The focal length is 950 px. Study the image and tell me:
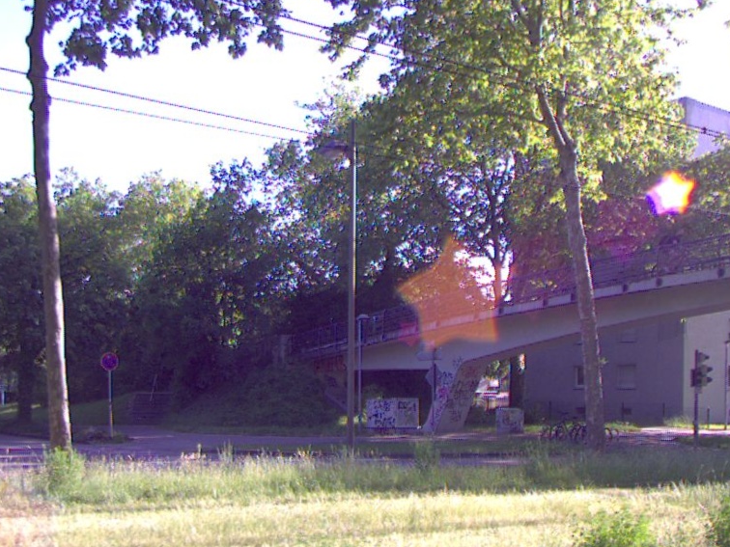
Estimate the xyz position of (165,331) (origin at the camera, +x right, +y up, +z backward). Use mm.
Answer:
(-9603, -2626, -45028)

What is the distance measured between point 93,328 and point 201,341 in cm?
528

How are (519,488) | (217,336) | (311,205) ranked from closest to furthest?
(519,488)
(217,336)
(311,205)

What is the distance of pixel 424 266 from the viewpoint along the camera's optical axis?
53068mm

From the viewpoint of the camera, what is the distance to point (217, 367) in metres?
46.8

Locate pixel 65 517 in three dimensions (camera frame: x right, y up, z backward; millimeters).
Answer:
(-2891, -2248, -8769)

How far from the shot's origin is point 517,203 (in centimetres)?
4156

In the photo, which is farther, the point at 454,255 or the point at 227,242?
the point at 454,255

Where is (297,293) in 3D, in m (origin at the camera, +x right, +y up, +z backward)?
(-3.92, -1.15, -54.52)

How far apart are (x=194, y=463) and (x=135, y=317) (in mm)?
30033

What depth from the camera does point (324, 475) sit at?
45.0 feet

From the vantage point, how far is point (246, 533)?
8.88 m

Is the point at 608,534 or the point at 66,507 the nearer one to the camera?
the point at 608,534

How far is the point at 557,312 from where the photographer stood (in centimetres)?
3607

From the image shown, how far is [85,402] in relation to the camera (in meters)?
47.9

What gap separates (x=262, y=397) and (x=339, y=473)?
26.7 meters

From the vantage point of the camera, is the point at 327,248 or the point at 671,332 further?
the point at 671,332

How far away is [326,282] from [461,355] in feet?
46.4

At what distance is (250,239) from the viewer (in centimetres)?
4628

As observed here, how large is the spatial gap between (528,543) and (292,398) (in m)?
32.4

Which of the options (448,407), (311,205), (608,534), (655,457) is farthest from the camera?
(311,205)

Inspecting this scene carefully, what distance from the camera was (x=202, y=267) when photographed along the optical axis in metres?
44.5

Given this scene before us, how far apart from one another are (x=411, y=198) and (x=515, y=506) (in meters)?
34.2
